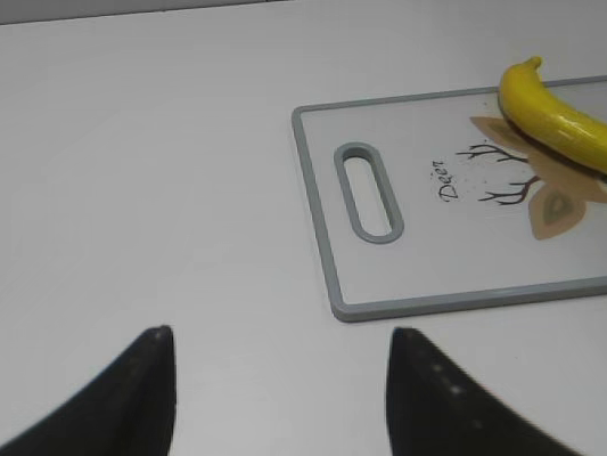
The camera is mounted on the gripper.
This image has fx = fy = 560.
Projected onto the approach axis, the distance from the fingertips to the cutting board at pixel x=449, y=294 comes to 24.5 centimetres.
For alignment with the cutting board at pixel x=449, y=294, the direction of travel is right.
